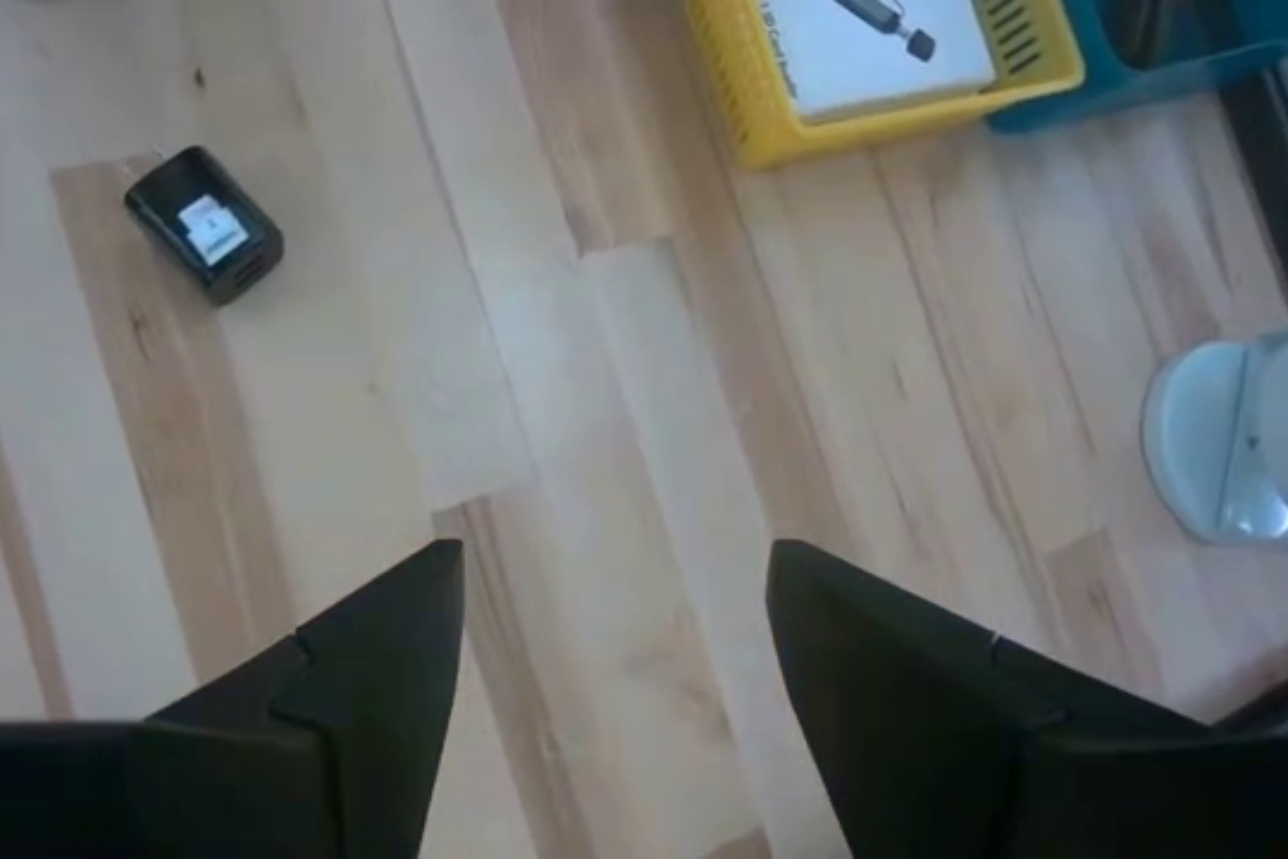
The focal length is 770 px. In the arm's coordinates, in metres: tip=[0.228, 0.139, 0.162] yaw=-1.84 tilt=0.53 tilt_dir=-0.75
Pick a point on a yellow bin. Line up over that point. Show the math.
Yellow bin: at (1038, 63)
Spot straight below the gripper: (445, 534)
Error right in the image ≈ 0.249 m
Error up in the image ≈ 0.203 m
Image right, in the arm's axes = (cos(yaw), sin(yaw)) = (cos(-1.84), sin(-1.84)) = (-0.266, -0.964)
Image up, in the arm's axes = (-sin(yaw), cos(yaw)) = (0.964, -0.266)
Move = error right * image right + error up * image up = 0.249 * (-0.266, -0.964) + 0.203 * (0.964, -0.266) = (0.129, -0.294) m
New position = tip + move = (0.228, 0.139) + (0.129, -0.294) = (0.357, -0.155) m
Length of the move = sqrt(0.129^2 + (-0.294)^2) = 0.321 m
Lined up already (within 0.02 m)? 0.321 >= 0.02, so no
